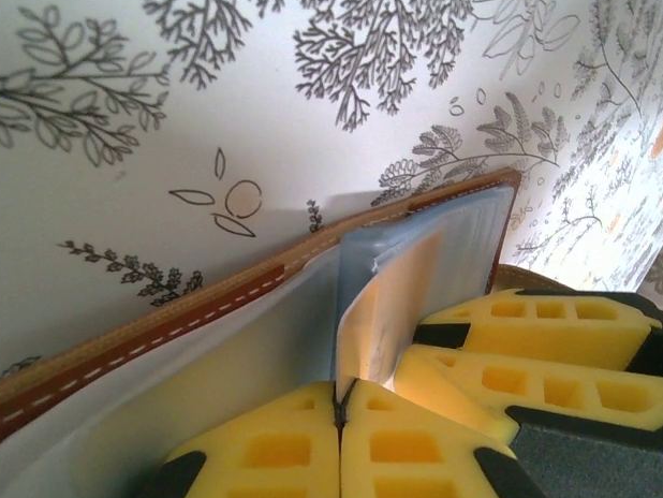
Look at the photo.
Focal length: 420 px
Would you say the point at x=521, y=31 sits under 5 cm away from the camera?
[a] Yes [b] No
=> b
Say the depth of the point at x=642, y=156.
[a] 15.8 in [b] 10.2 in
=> b
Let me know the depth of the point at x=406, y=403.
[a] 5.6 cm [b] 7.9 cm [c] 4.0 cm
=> b
